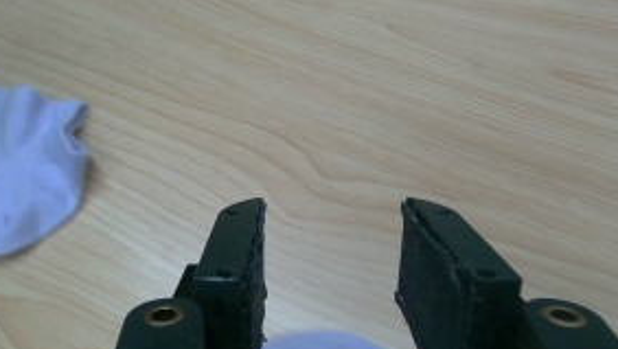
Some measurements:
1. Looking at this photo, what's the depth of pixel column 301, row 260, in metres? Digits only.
0.194
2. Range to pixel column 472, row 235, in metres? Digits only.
0.084
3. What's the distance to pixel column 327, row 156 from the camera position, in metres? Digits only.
0.225
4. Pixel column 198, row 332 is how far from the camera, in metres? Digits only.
0.063
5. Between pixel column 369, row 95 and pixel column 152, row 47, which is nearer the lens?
pixel column 369, row 95
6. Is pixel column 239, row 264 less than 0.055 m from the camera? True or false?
false
